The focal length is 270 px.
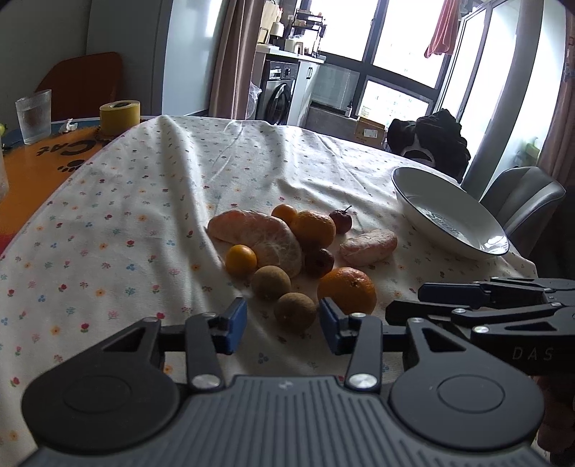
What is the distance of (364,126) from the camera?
224.5cm

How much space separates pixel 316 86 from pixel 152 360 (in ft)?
9.807

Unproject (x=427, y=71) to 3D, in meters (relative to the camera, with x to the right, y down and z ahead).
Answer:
(1.436, -1.685, 2.004)

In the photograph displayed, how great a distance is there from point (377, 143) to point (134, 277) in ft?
8.159

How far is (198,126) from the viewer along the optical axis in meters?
0.447

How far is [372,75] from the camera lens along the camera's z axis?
7.367ft

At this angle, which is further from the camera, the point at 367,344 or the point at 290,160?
the point at 290,160

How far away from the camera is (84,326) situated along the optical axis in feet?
0.442

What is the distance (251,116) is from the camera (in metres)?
1.502

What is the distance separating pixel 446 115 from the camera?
104.3 centimetres

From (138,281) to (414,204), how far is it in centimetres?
36.3

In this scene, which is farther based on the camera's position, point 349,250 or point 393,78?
point 393,78

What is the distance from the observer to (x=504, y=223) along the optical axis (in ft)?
2.916

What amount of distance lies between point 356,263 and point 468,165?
1.339 metres

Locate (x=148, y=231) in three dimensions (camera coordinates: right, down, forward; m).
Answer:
(-0.120, -0.007, 0.214)

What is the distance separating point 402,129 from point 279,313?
49.36 inches

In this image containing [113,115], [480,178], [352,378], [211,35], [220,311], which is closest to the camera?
[352,378]

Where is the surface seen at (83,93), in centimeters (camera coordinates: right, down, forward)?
(-74.1, -54.0, 66.1)

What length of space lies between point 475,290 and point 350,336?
0.396 feet

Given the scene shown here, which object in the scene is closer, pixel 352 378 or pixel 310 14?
pixel 352 378

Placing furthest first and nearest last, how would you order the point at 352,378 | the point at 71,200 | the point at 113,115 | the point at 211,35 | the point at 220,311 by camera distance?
the point at 211,35 → the point at 113,115 → the point at 71,200 → the point at 220,311 → the point at 352,378

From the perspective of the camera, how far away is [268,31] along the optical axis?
1.360m

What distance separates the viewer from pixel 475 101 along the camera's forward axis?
4.226ft
